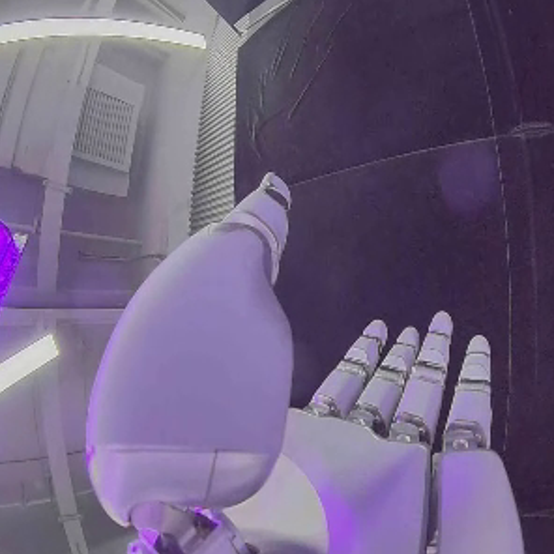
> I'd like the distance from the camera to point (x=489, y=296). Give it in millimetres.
Somewhere near 451 millimetres.
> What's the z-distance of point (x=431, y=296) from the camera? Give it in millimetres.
554 millimetres, roughly.
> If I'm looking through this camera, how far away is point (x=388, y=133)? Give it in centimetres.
That's 63.6 centimetres.
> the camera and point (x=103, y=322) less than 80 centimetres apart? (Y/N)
N
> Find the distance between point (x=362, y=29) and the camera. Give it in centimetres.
It's roughly 67.9 centimetres from the lens.
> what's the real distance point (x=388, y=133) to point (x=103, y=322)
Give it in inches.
About 75.9 inches apart.
